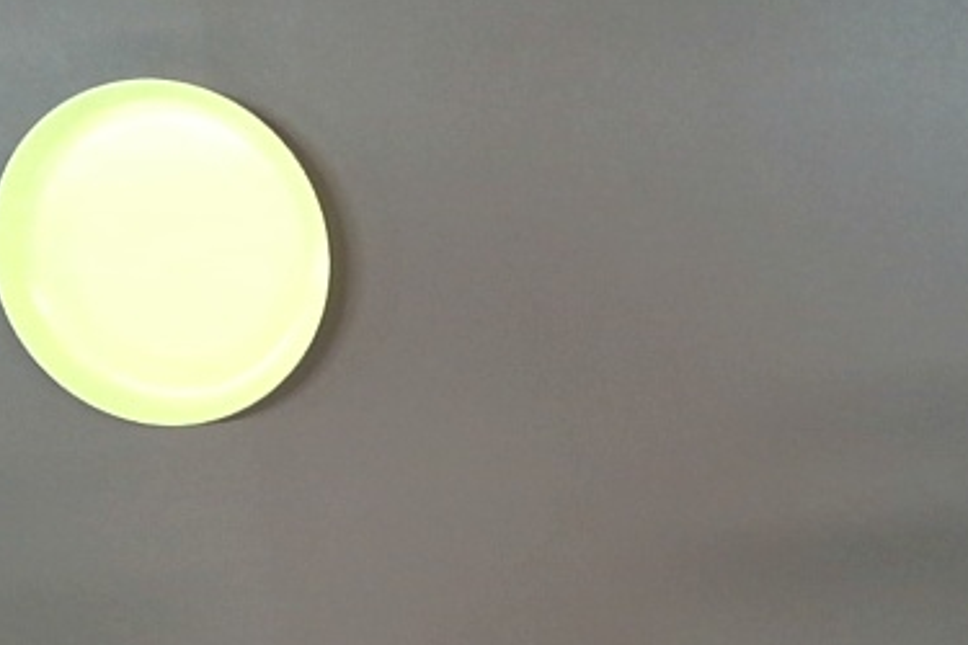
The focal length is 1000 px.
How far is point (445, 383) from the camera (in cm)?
56.9
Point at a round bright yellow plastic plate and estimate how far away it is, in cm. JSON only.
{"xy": [163, 251], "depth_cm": 54.9}
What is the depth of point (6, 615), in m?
0.611
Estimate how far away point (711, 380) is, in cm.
56.5
